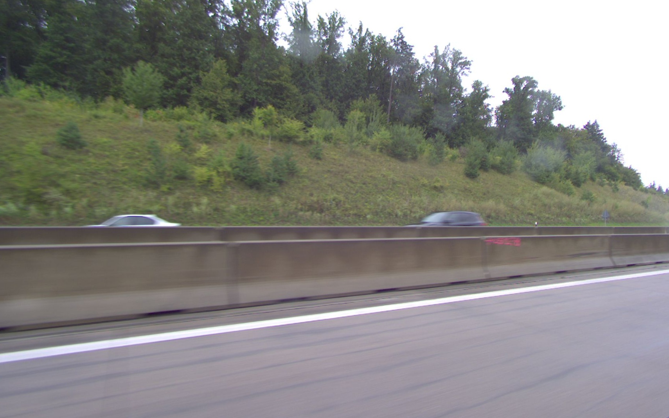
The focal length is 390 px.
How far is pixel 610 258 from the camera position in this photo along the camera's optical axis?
1198 centimetres

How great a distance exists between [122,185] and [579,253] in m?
28.0

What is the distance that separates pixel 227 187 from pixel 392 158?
24060 mm

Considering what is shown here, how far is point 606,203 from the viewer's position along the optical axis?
63686 mm

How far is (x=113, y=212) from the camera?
25.7m

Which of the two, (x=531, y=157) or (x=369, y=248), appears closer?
(x=369, y=248)

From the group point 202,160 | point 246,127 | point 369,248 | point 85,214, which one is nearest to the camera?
point 369,248

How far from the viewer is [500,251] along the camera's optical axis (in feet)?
31.6

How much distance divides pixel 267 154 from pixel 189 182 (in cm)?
984

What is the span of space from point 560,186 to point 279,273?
6934cm

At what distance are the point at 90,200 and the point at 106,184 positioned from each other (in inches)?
74.0

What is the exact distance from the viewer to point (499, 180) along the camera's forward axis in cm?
5589

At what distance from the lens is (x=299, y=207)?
32721mm

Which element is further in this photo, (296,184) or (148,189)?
(296,184)

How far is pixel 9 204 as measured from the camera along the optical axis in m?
23.1

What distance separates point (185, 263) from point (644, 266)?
13.4 meters

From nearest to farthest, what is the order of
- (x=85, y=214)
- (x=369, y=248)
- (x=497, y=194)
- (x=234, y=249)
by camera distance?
1. (x=234, y=249)
2. (x=369, y=248)
3. (x=85, y=214)
4. (x=497, y=194)

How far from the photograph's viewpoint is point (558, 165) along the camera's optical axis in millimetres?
70709

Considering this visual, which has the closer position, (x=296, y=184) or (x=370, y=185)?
(x=296, y=184)

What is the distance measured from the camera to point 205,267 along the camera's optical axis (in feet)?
20.3

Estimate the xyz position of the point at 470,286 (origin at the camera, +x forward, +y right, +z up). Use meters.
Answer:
(7.90, 2.84, -1.56)

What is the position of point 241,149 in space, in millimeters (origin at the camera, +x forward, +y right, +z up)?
(34455, -8213, 5028)

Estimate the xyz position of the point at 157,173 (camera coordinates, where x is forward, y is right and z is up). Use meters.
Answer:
(29.70, -13.34, 2.54)
